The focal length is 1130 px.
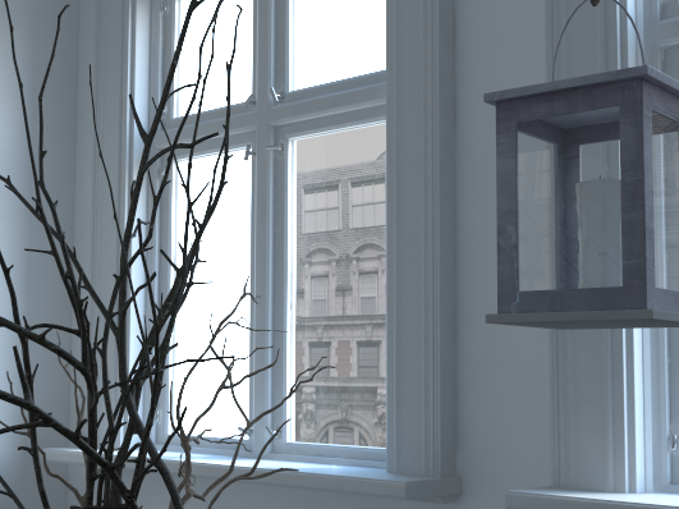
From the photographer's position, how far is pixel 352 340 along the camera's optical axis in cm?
322

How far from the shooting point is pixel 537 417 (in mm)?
2743

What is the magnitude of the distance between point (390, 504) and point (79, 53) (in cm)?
203

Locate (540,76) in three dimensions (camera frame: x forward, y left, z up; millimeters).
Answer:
(2820, -481, 431)

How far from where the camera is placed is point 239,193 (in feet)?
11.7

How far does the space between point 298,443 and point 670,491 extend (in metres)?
1.11

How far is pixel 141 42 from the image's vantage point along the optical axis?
3788 millimetres

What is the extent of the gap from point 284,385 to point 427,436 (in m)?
0.62

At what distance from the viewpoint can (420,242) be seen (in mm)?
2925

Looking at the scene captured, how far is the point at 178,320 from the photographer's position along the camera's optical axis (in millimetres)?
3694

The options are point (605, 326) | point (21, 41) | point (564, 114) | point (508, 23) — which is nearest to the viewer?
point (564, 114)

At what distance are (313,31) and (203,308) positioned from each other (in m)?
0.94

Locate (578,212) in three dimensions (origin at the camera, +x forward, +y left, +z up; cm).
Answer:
(152, -31, 5)

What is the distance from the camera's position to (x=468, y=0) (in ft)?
9.75

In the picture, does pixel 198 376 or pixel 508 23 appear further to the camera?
pixel 198 376

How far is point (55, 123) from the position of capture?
155 inches

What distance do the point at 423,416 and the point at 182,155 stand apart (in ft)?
4.38

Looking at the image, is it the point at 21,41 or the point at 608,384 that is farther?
the point at 21,41

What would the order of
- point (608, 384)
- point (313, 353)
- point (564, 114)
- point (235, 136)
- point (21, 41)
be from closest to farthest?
point (564, 114) → point (608, 384) → point (313, 353) → point (235, 136) → point (21, 41)

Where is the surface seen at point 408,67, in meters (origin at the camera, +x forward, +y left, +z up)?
(3.00, -0.18, 0.49)

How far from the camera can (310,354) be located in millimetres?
3318

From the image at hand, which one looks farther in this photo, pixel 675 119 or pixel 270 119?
pixel 270 119

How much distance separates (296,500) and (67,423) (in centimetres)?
109
